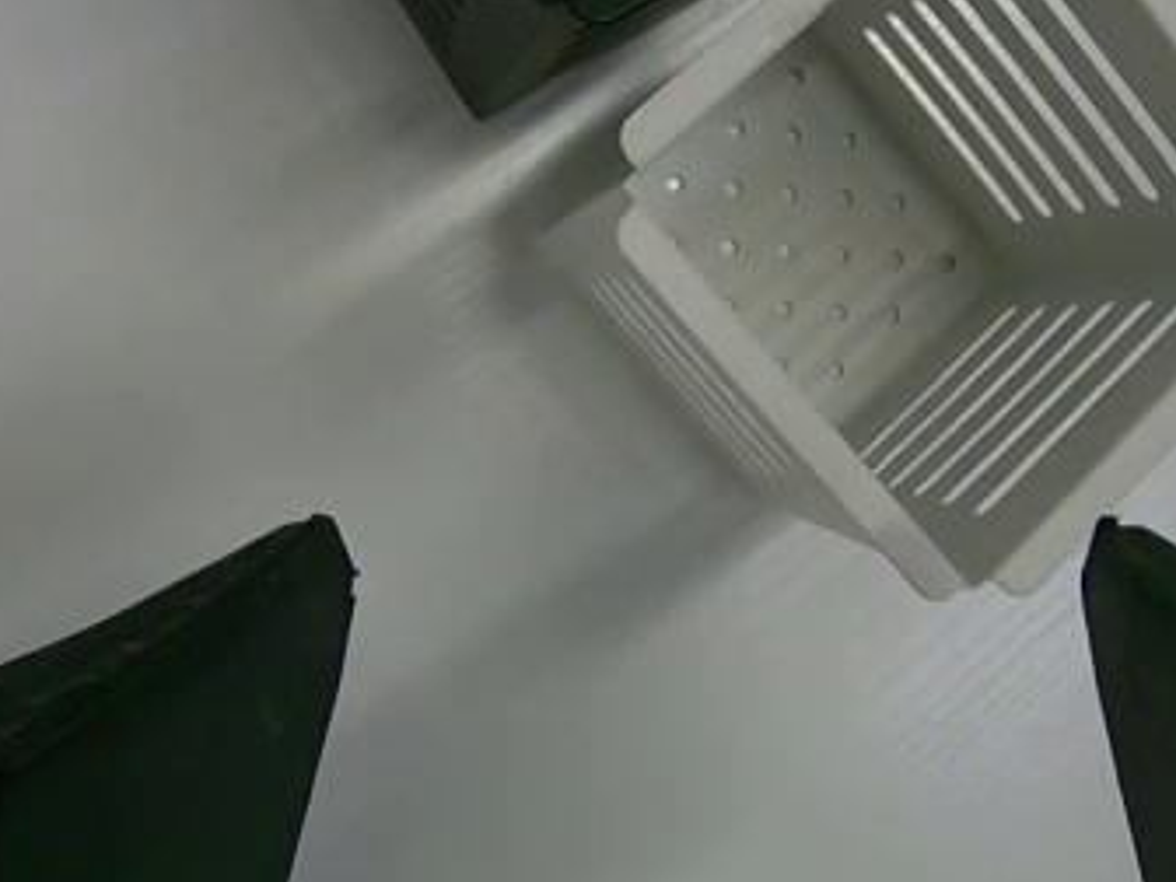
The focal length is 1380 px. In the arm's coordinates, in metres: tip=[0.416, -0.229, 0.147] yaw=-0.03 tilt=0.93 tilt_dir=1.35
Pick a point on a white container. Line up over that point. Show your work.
White container: at (950, 243)
Spot straight below the gripper: (575, 500)
Error right in the picture ≈ 0.080 m
Error up in the picture ≈ 0.053 m
Picture right, in the arm's axes = (cos(yaw), sin(yaw)) = (cos(-0.03), sin(-0.03)) = (1.000, -0.030)
Picture up, in the arm's axes = (-sin(yaw), cos(yaw)) = (0.030, 1.000)
Move = error right × picture right + error up × picture up = 0.080 × (1.000, -0.030) + 0.053 × (0.030, 1.000) = (0.082, 0.051) m
Target = tip + move = (0.416, -0.229) + (0.082, 0.051) = (0.498, -0.178) m
Length of the move = √(0.082² + 0.051²) = 0.097 m
Lined up to begin with (within 0.02 m)? 0.097 ≥ 0.02, so no
